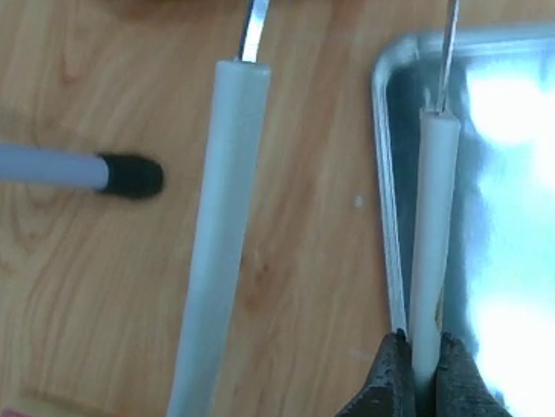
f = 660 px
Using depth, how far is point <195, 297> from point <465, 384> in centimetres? 4.9 centimetres.
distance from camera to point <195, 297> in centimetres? 11.9 centimetres.
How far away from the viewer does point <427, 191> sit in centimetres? 10.9 centimetres.
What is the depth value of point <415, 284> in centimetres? 11.2 centimetres.
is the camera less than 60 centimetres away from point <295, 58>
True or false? True.
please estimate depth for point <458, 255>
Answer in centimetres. 28.2 centimetres.
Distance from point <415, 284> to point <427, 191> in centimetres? 1.6 centimetres.
